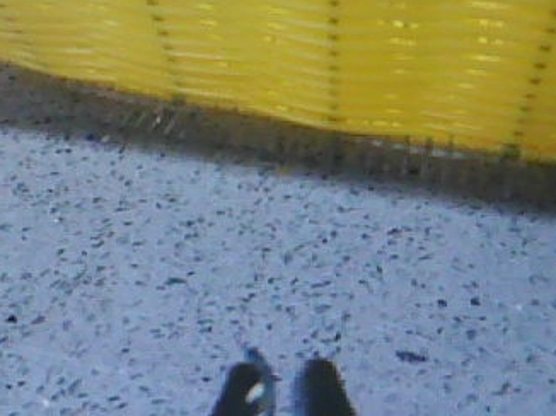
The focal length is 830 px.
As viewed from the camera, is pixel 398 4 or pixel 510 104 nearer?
pixel 398 4

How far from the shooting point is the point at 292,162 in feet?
0.749

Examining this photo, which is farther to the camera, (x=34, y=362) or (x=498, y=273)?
(x=498, y=273)

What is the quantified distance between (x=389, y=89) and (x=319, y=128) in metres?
0.029

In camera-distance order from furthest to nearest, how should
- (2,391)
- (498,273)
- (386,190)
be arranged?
(386,190) → (498,273) → (2,391)

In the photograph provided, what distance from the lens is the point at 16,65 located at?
24.5 cm

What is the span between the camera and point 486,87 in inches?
7.67

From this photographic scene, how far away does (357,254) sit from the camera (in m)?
0.200

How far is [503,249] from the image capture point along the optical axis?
0.664 ft

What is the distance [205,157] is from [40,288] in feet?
0.201

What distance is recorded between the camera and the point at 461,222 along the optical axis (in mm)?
210

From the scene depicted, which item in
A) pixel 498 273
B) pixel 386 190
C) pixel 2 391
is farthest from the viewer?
pixel 386 190

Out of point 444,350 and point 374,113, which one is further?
point 374,113

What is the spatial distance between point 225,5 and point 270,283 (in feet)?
0.211

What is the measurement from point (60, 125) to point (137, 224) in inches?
2.02

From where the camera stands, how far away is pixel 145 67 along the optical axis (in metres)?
0.222

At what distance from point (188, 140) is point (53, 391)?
3.54 inches

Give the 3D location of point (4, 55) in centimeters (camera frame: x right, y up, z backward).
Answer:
(-7.9, 4.4, -24.1)

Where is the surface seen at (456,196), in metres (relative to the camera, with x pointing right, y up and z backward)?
(0.046, 0.003, -0.218)

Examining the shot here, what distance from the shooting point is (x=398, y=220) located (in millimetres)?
210

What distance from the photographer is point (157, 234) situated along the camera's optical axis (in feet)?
0.675

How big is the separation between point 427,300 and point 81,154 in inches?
4.10

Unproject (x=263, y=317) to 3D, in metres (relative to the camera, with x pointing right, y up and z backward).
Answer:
(-0.003, -0.024, -0.185)
